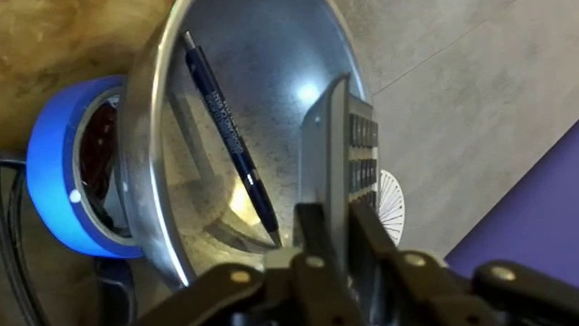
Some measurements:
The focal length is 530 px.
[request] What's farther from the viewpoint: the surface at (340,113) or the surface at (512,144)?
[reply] the surface at (512,144)
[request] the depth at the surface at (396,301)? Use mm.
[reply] approximately 124 mm
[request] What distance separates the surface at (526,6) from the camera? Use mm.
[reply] approximately 661 mm
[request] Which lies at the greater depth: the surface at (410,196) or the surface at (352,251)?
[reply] the surface at (410,196)
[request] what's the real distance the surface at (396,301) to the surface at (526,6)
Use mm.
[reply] approximately 631 mm
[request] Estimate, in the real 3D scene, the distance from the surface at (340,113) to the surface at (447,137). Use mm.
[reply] approximately 433 mm
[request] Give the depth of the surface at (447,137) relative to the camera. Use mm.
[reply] approximately 580 mm
